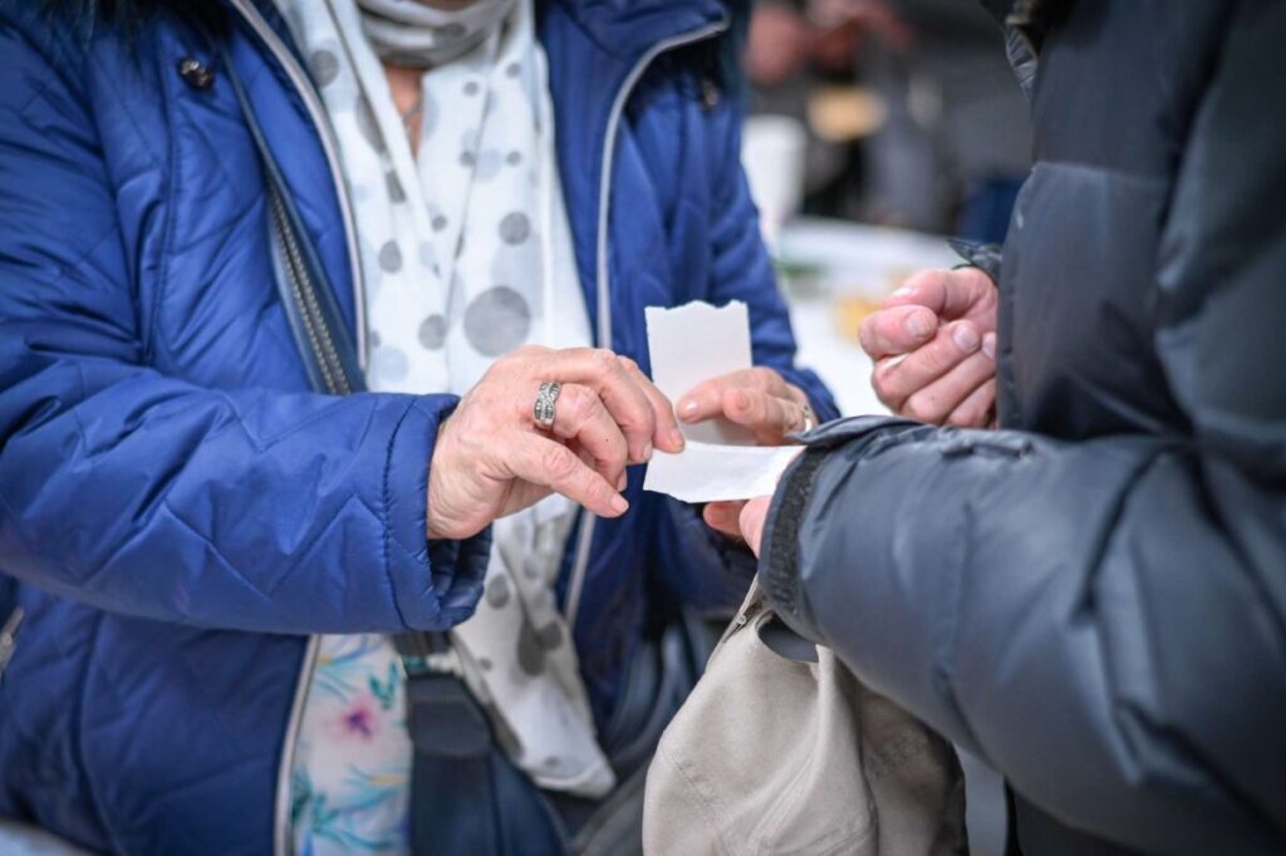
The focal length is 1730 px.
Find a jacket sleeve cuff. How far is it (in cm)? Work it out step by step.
Position in the image: (407, 540)
Edge pixels: (412, 404), (440, 628)
Apparent size = √((440 - 412)² + (628 - 404)²) = 226 px
Real size ≈ 10.3 cm
Distance = focal length × real size / apparent size = 1730 × 10.3 / 226 = 78.8 cm
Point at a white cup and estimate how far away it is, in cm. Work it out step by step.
Position in the image: (774, 168)
Edge pixels: (772, 116), (774, 246)
Apparent size = √((774 - 772)² + (246 - 116)²) = 130 px
Real size ≈ 12.6 cm
Distance = focal length × real size / apparent size = 1730 × 12.6 / 130 = 167.7 cm
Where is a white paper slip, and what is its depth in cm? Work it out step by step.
Position in the image: (712, 439)
Edge pixels: (690, 304), (724, 498)
Apparent size = √((724 - 690)² + (498 - 304)²) = 197 px
Real size ≈ 9.9 cm
Distance = focal length × real size / apparent size = 1730 × 9.9 / 197 = 86.9 cm
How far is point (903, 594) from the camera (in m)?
0.647
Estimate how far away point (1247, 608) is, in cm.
57.8
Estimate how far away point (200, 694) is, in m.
0.868
